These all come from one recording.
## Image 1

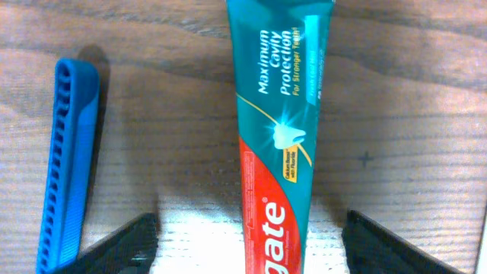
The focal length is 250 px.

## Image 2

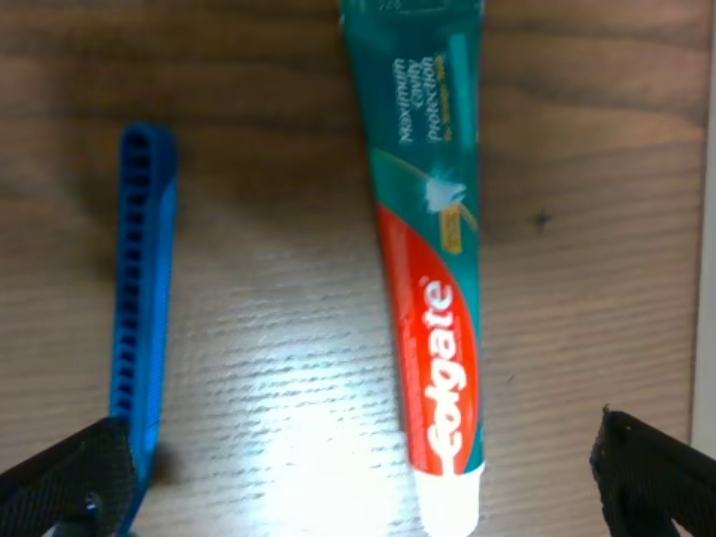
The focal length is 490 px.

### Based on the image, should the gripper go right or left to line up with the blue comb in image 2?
Left.

